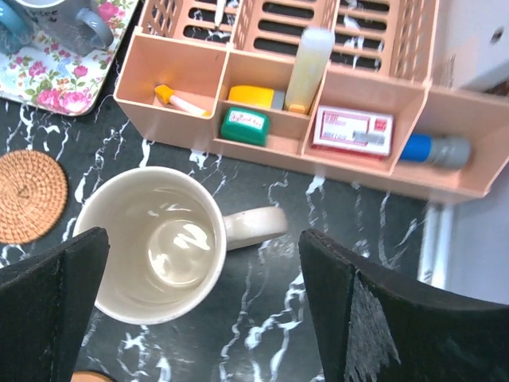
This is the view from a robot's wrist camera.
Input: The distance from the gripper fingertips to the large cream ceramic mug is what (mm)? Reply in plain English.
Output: The large cream ceramic mug is located 187 mm from the end effector's fingertips.
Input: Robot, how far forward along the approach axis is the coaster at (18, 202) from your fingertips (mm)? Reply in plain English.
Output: Depth-wise, along the approach, the coaster at (18, 202) lies in front of the fingers by 140 mm.
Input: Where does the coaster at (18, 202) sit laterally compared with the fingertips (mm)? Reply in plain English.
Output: To line the gripper up with the coaster at (18, 202), it needs to move 196 mm left.
